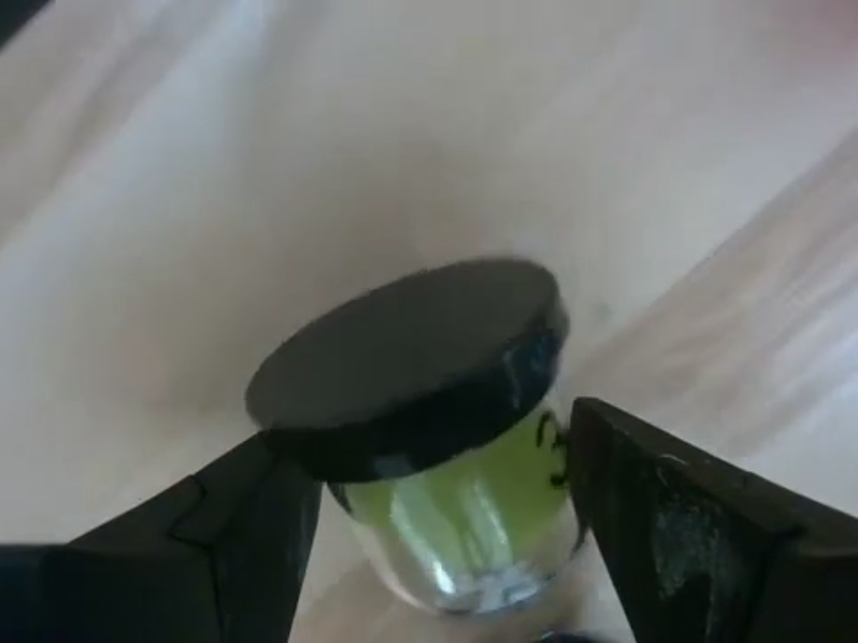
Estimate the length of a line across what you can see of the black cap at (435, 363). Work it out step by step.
Real size ≈ 4.5 cm
Edge pixels: (265, 437), (563, 309)
Size in the image = sqrt((563 - 265)^2 + (437 - 309)^2) = 324 px
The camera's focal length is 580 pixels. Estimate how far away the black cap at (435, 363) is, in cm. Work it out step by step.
Distance = focal length * real size / size in the image = 580 * 4.5 / 324 = 8.1 cm
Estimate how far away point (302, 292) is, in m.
0.103
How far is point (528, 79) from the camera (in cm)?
9.6
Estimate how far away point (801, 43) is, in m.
0.100
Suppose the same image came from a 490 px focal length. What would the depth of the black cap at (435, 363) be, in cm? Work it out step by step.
Distance = focal length * real size / size in the image = 490 * 4.5 / 324 = 6.8 cm
